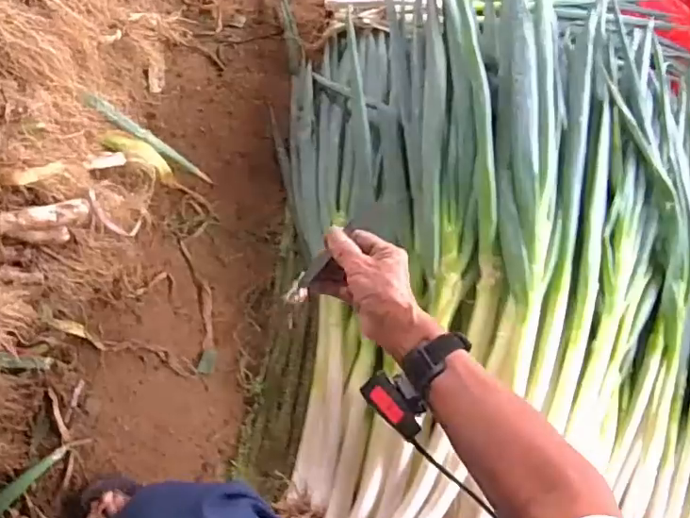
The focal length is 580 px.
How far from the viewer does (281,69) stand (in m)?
1.091

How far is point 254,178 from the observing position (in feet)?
3.110

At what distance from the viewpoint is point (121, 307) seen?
2.721 feet

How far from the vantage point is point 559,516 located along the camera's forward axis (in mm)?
358

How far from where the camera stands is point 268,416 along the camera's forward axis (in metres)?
0.787

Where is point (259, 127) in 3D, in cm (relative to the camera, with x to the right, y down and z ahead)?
(-14.4, -23.3, 99.8)

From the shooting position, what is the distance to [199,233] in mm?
887

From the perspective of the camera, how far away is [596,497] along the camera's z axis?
367mm

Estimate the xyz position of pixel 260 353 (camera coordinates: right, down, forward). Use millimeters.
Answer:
(-121, 136, 822)

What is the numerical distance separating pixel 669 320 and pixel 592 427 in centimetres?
22.8

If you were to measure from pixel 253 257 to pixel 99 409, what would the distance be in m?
0.329

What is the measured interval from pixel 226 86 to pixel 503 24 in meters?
0.516

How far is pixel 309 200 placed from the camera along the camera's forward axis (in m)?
0.890

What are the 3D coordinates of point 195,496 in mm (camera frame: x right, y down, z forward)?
(-86, 143, 319)

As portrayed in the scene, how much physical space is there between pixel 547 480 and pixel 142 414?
589 mm

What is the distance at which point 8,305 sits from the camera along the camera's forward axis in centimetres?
59.7
